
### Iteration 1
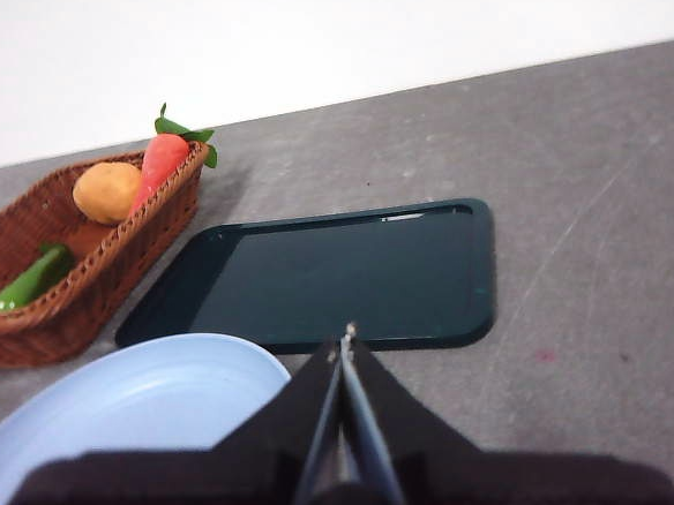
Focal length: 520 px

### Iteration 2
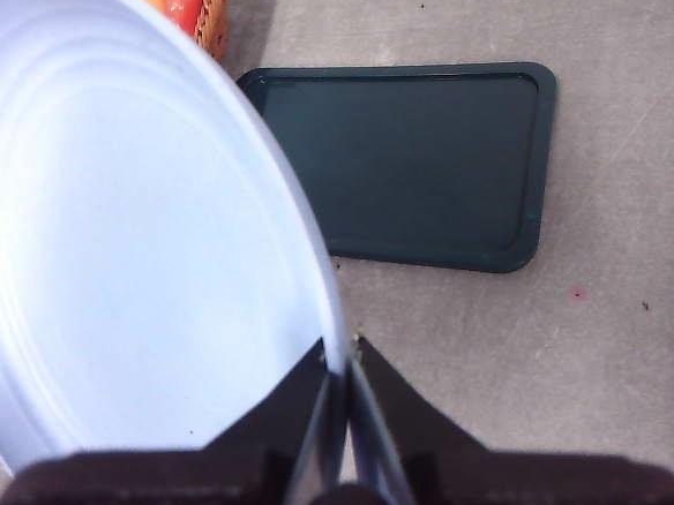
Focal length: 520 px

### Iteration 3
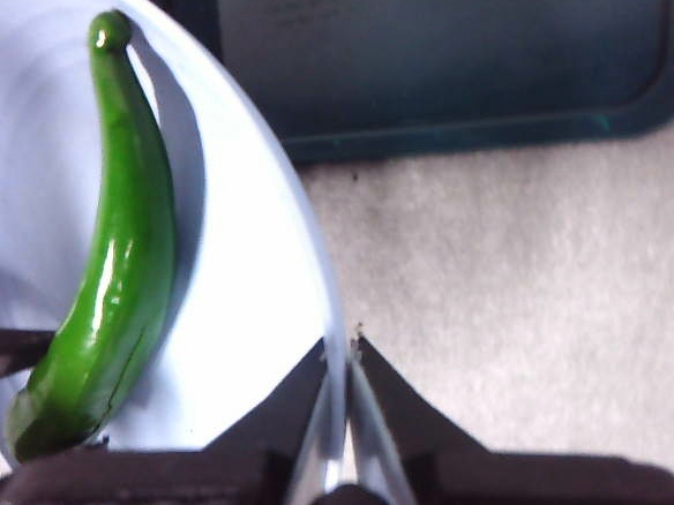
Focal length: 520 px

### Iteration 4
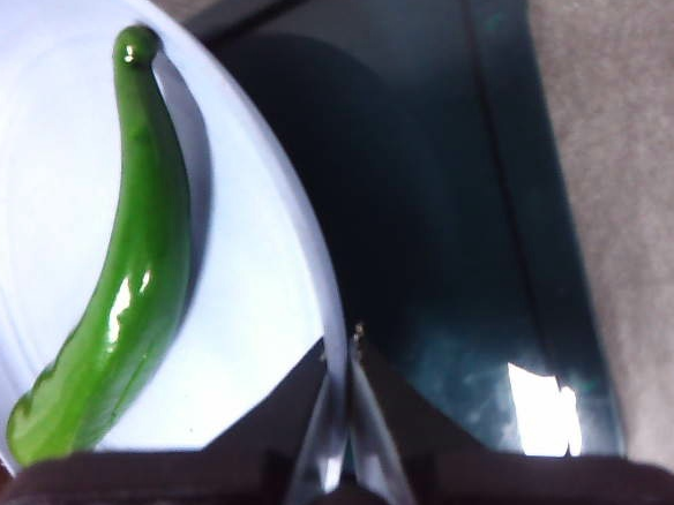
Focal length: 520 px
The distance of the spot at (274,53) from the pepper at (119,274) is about 7.7 centimeters.
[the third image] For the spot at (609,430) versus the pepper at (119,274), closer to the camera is the pepper at (119,274).
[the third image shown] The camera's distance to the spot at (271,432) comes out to 8.4 centimeters.
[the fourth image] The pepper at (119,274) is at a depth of 14.2 centimeters.
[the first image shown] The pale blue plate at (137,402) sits 32.4 centimeters from the camera.
